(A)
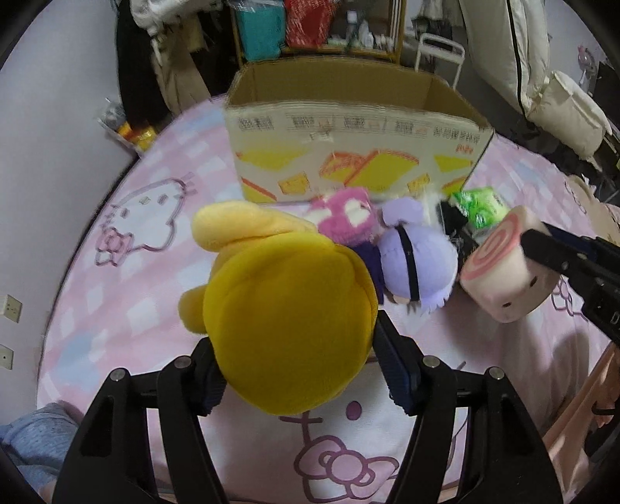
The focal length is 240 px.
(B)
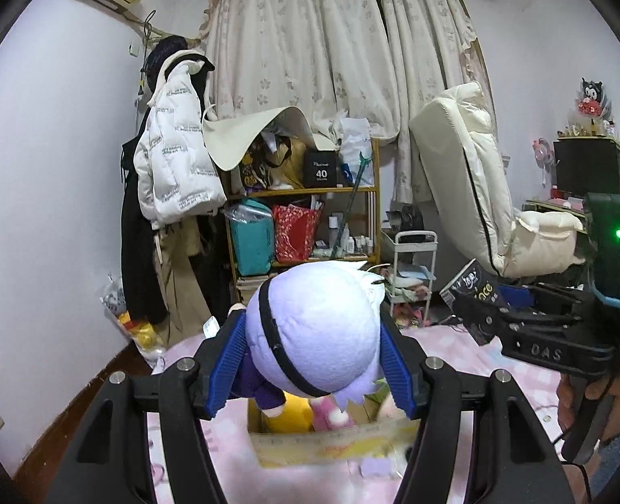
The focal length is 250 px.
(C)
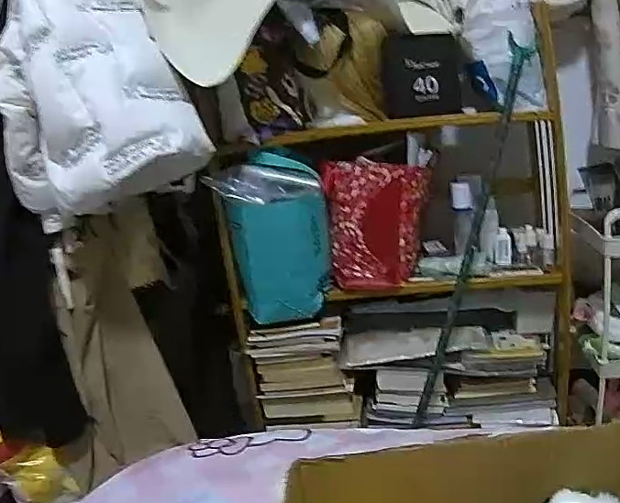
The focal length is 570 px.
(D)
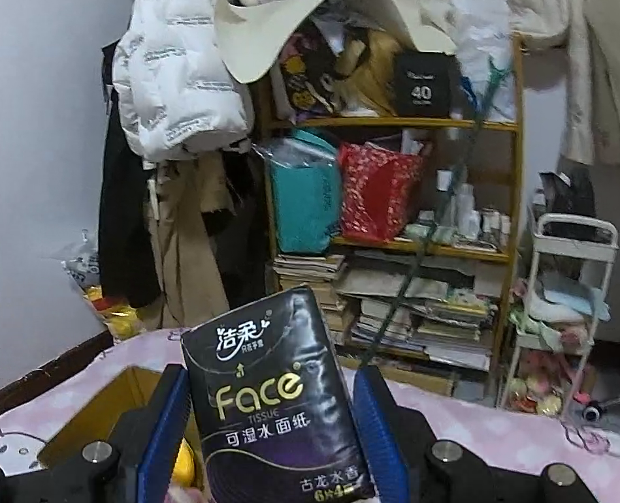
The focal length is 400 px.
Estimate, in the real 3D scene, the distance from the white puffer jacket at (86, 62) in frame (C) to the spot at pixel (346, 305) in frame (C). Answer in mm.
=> 702
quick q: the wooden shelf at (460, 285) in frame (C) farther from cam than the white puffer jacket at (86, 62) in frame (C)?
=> Yes
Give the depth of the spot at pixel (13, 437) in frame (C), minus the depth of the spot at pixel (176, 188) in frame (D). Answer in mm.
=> -150
